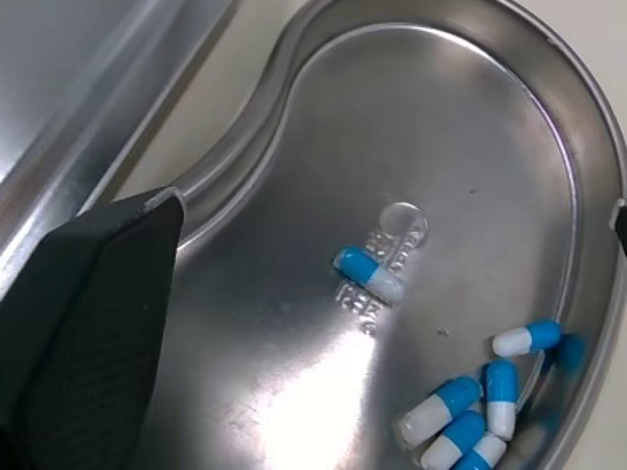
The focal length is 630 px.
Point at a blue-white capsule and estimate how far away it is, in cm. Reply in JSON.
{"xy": [355, 263], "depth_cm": 16.8}
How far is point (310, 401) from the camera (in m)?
0.16
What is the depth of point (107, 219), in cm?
7.9
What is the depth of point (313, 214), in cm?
17.6
